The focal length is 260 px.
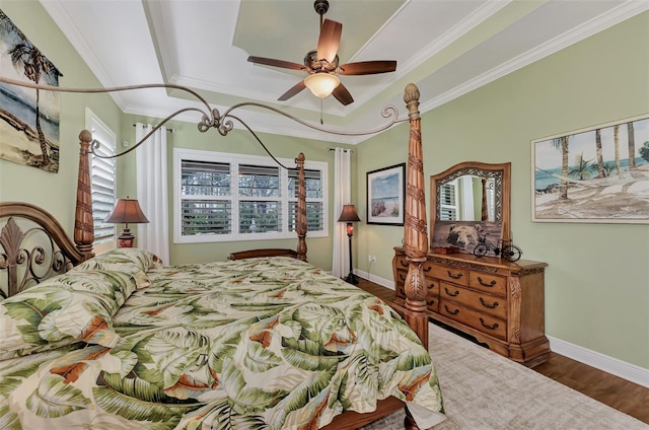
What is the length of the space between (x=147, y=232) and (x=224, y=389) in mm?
3390

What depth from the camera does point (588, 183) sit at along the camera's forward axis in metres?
2.21

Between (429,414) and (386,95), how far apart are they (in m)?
3.47

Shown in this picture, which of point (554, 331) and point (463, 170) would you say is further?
point (463, 170)

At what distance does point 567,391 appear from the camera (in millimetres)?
1877

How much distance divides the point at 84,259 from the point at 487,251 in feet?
12.5

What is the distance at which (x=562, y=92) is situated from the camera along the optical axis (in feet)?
7.82

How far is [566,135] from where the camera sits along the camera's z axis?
2.34m

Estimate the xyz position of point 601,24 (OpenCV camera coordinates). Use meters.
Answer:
(2.23, -1.53, 2.11)

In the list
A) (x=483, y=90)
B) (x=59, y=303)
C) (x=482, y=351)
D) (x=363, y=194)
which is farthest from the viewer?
(x=363, y=194)

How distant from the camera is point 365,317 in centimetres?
138

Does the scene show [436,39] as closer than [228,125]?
No

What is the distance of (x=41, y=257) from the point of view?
1.69 meters

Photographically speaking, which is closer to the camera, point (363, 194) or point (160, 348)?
point (160, 348)

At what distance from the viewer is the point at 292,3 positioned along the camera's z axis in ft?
7.59

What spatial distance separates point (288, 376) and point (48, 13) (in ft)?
9.50

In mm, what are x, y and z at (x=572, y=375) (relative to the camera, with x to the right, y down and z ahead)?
(1975, 1280, 2086)

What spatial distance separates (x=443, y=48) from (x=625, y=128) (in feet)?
5.56

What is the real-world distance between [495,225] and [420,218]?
6.20 ft

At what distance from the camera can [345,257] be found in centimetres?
502

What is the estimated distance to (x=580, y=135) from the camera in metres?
2.26

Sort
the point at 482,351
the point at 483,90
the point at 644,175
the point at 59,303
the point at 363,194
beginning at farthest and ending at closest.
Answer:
the point at 363,194 > the point at 483,90 > the point at 482,351 > the point at 644,175 > the point at 59,303

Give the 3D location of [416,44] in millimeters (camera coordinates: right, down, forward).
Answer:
(994, -1851, 2838)
